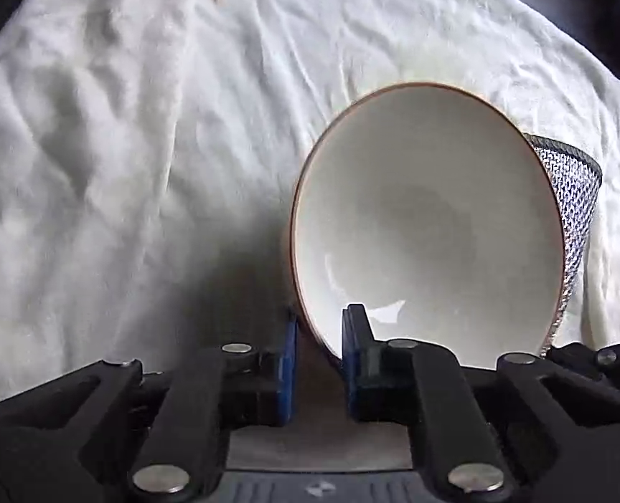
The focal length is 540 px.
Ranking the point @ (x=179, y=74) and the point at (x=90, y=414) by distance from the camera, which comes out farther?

the point @ (x=179, y=74)

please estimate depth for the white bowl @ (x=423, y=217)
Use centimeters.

18.6 centimetres

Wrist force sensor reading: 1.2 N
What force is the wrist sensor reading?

1.2 N

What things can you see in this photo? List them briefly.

A bowl, pale cloth, woven item, gripper

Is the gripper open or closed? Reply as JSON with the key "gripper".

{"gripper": "open"}

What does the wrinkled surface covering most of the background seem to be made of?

It seems to be made of fabric.

